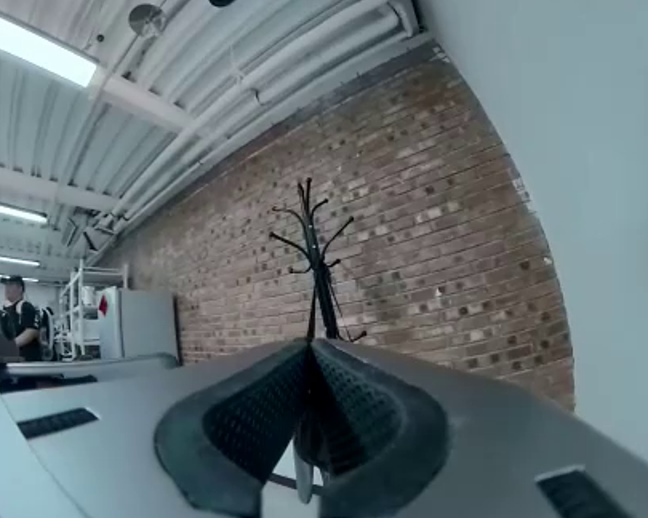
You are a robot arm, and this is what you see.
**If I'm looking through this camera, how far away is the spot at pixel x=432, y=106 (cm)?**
Approximately 106.0cm

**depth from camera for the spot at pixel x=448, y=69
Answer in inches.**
Approximately 39.6in

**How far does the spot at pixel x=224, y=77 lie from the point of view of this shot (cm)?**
Approximately 137.7cm

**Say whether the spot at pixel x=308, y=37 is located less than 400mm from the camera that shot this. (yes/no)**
No

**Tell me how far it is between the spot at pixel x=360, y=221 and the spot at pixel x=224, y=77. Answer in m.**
Approximately 1.467m

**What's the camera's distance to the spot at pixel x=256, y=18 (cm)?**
Approximately 101.4cm

